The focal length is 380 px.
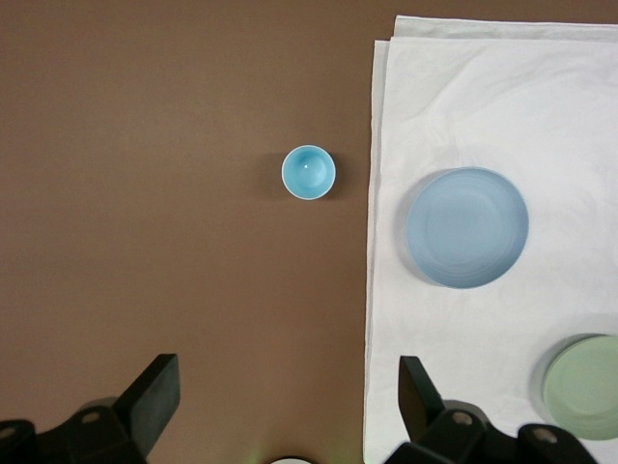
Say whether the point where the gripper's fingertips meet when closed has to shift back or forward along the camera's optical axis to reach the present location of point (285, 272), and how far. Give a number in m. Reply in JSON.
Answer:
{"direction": "forward", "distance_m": 0.478}

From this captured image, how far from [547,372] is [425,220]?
1.152 feet

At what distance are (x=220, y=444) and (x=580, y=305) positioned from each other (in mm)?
692

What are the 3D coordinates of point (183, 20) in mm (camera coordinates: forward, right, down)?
(578, -199, -335)

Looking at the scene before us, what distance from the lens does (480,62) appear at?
1.888 feet

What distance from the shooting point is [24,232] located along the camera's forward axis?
2.104 feet

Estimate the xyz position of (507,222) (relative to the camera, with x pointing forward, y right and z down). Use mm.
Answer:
(607, 319, -22)

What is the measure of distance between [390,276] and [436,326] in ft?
0.398

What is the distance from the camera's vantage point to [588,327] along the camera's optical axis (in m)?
0.643

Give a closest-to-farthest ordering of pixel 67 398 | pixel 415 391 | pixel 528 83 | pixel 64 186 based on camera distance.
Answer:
pixel 415 391 < pixel 528 83 < pixel 64 186 < pixel 67 398

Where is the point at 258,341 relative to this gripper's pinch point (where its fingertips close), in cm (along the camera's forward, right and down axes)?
(50.0, -8.5, 12.5)

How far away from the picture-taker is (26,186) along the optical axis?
62.8 cm

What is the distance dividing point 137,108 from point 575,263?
30.29 inches

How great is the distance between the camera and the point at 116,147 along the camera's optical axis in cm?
61.4

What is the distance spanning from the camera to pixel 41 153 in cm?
61.8

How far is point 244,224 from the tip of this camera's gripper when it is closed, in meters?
0.485

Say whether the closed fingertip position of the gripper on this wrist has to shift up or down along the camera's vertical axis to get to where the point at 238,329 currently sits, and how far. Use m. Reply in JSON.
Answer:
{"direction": "down", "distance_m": 0.102}

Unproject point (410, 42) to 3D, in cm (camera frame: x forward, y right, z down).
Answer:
(57.4, 15.3, -29.9)

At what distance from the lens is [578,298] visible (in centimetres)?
63.5

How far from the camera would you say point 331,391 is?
67.5cm

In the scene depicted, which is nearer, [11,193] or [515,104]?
[515,104]

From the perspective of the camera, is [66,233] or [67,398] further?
[67,398]

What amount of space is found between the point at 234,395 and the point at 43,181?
1.631 feet

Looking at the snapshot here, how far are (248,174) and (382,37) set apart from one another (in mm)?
300

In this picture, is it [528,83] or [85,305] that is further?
[85,305]

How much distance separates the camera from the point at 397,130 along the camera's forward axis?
0.596 m

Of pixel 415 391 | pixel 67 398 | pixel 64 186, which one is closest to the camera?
pixel 415 391
